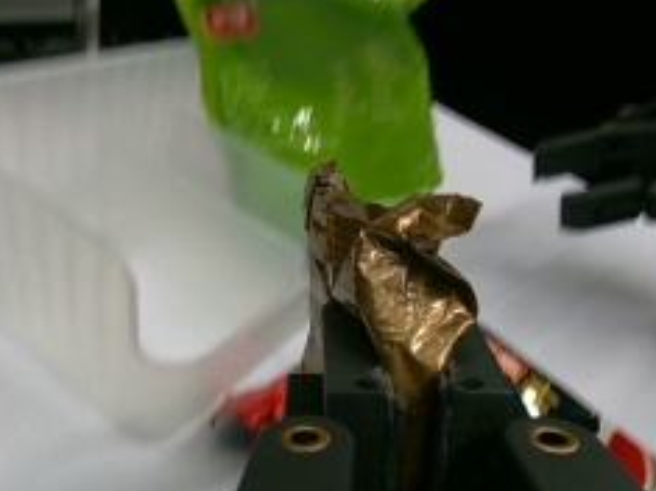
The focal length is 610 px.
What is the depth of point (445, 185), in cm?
48.8
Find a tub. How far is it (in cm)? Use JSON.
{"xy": [68, 221], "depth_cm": 19.0}
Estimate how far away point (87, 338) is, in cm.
22.0
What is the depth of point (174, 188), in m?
0.277
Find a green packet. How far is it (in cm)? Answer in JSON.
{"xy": [328, 76], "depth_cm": 31.4}
